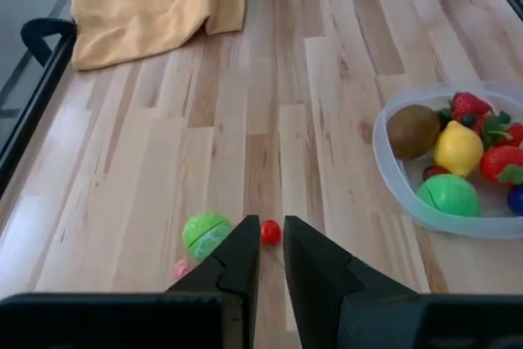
> Can the hand, opened 4 centimeters, get around the kiwi at pixel (413, 131)?
No
> how far away is the kiwi at pixel (413, 131) from the camera in this shot
32 centimeters
> Next, the distance between the kiwi at pixel (413, 131) and the lemon at pixel (460, 146).
5 centimeters
